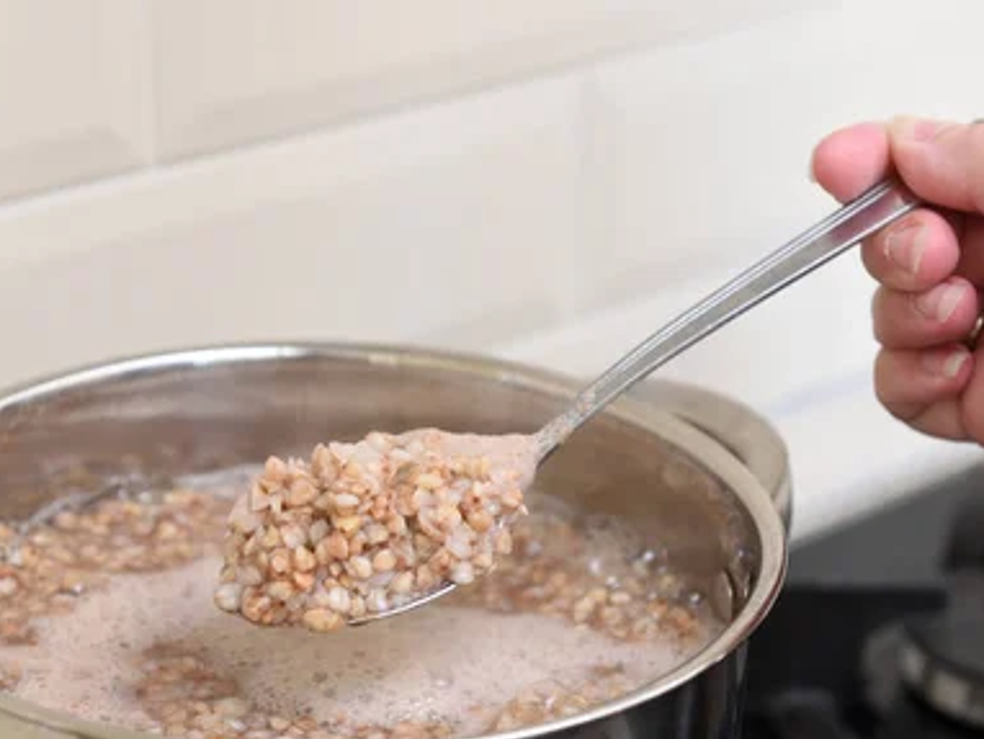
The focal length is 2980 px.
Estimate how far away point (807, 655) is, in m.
0.82
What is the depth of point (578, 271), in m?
0.84
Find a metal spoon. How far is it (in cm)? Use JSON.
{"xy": [717, 318], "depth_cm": 65.5}
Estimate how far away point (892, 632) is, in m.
0.83
